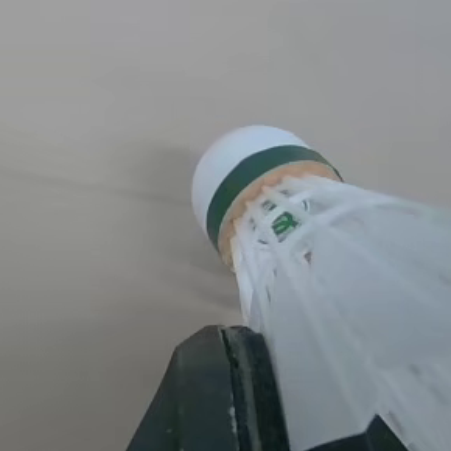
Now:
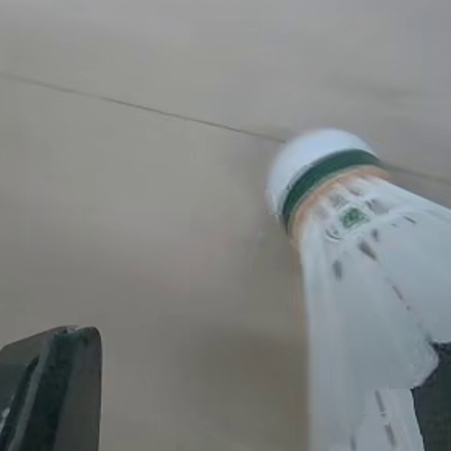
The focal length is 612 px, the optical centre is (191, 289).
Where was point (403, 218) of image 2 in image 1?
moved
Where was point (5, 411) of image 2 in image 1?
on the gripper
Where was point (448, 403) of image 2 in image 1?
on the gripper
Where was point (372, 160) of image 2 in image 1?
moved
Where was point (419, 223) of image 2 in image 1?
moved
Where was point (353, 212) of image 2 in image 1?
moved
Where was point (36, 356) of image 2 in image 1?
on the gripper
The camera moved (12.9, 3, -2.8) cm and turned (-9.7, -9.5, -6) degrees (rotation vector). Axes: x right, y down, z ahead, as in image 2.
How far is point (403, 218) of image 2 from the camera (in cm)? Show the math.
Match in image 1: it moved, so can't triangulate
Depth ≈ 12.9 cm
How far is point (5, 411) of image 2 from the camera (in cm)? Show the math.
Match in image 1: it moves with the camera, so can't triangulate
Depth ≈ 6.6 cm
